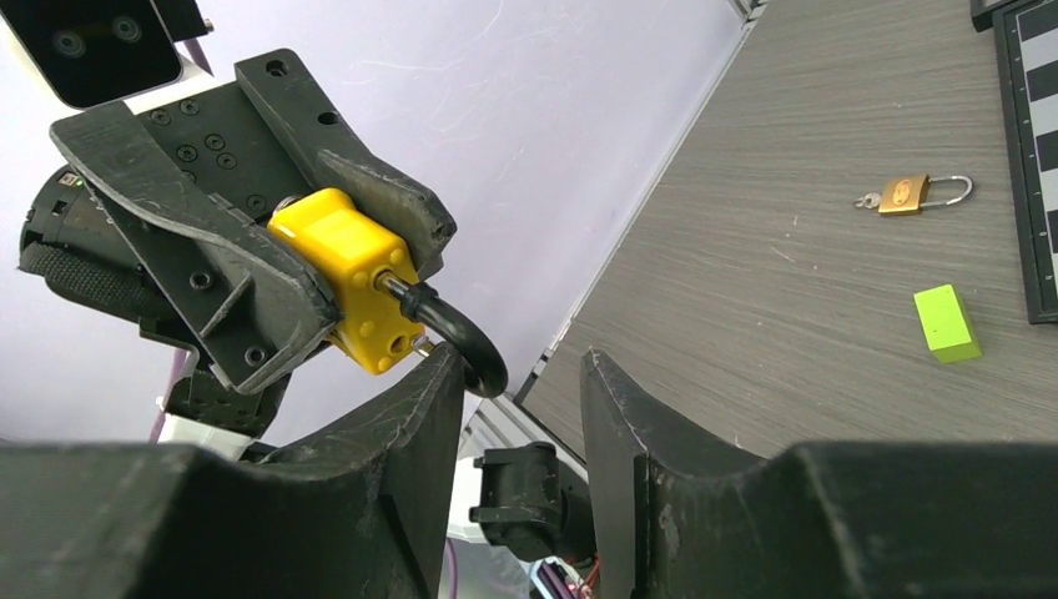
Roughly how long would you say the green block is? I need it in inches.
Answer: At its longest, the green block measures roughly 2.1 inches.
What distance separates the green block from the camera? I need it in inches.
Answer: In this image, the depth of the green block is roughly 14.6 inches.
